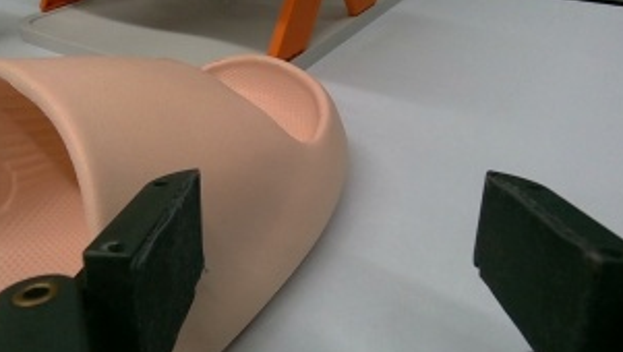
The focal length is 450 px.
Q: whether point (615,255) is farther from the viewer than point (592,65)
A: No
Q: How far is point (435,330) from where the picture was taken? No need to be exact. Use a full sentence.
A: In this image, the depth of point (435,330) is roughly 149 mm.
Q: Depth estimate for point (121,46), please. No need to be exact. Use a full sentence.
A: Judging by eye, point (121,46) is 311 mm from the camera.
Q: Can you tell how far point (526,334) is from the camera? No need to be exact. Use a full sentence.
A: From the viewpoint of this photo, point (526,334) is 83 mm away.
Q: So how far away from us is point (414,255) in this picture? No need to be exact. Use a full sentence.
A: Point (414,255) lies at roughly 173 mm from the camera.
